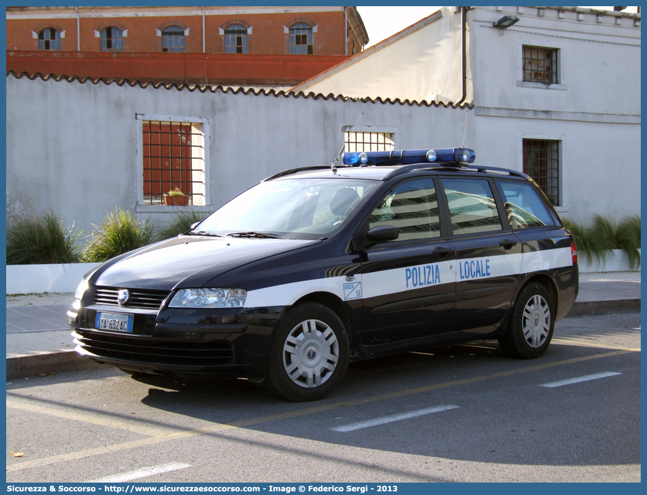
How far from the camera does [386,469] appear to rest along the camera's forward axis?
3.97m

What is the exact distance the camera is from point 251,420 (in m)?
4.91

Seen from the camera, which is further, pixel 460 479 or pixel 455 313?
pixel 455 313

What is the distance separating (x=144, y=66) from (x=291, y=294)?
25779 mm

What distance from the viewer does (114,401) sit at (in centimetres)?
552

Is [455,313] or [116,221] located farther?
[116,221]

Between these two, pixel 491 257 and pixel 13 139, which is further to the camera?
pixel 13 139

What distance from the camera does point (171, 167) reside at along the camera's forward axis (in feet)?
48.9

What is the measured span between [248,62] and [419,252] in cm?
2534

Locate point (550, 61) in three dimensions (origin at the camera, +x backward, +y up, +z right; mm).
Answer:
(-18422, 4697, 5728)

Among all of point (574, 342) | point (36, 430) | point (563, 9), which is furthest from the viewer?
point (563, 9)

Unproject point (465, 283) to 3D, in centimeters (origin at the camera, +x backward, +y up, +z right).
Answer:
(-637, -32, 123)

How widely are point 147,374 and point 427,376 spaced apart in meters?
2.39

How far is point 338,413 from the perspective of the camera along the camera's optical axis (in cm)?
511

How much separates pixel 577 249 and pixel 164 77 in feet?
62.1

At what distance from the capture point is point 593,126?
18.7 m

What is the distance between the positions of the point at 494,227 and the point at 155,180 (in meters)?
9.21

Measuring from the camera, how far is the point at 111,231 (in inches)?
477

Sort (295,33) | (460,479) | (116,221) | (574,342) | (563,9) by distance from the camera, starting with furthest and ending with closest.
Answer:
(295,33) → (563,9) → (116,221) → (574,342) → (460,479)

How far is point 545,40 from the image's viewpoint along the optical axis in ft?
59.3

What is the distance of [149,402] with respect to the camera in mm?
5445

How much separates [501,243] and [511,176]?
2.99ft

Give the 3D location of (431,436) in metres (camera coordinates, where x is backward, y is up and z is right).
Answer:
(-4.60, -1.19, 0.68)
